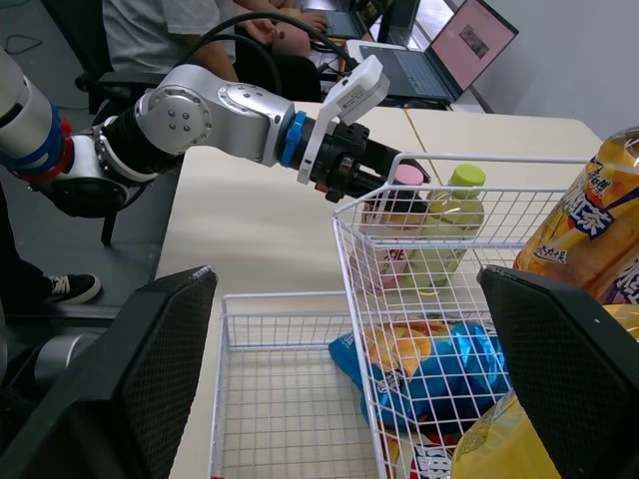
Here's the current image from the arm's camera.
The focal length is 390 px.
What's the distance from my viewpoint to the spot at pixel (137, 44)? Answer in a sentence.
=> The scene depth at the spot at pixel (137, 44) is 1013 millimetres.
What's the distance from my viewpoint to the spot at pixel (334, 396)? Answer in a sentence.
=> The scene depth at the spot at pixel (334, 396) is 390 millimetres.
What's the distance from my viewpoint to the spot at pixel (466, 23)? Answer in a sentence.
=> The scene depth at the spot at pixel (466, 23) is 1258 millimetres.
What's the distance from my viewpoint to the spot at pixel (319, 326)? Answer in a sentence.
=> The scene depth at the spot at pixel (319, 326) is 438 millimetres.
